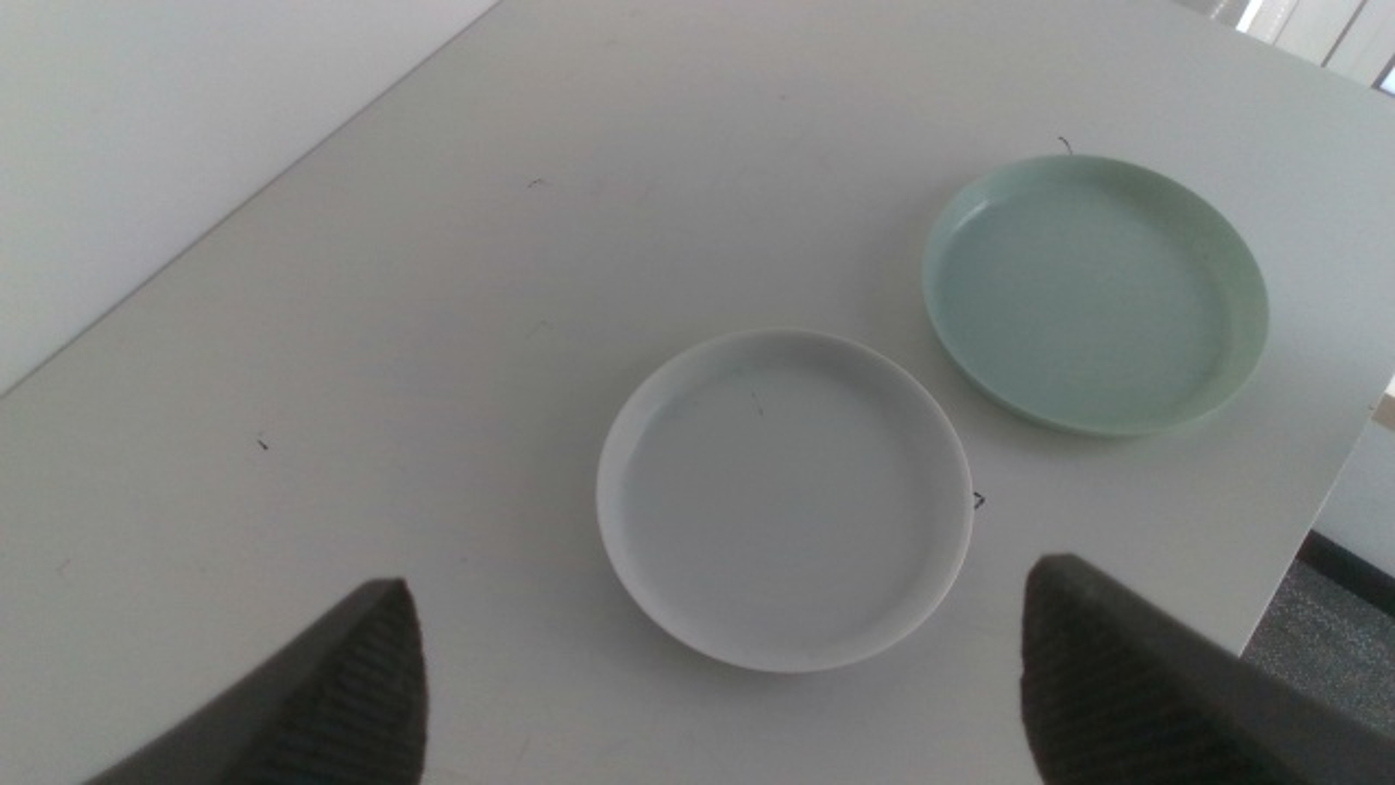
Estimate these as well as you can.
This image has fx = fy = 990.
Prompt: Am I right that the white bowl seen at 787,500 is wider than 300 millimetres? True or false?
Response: False.

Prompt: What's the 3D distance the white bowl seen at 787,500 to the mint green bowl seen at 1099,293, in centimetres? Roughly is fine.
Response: About 22 centimetres.

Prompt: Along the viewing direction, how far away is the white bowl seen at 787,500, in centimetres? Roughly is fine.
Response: It's about 52 centimetres away.

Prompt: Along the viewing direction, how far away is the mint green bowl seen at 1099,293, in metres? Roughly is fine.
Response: Close to 0.57 metres.

